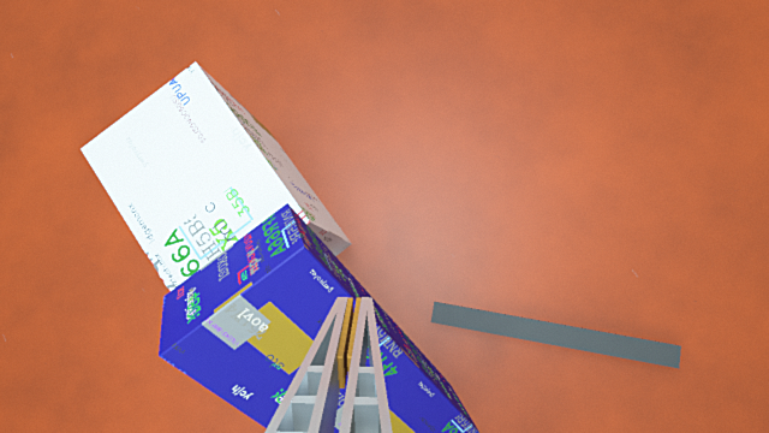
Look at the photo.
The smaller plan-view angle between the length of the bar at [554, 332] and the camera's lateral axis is 10°.
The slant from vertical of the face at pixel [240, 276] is 44°.
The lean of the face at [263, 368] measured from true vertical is 46°.
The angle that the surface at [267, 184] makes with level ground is 0°.
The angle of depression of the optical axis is 79°.
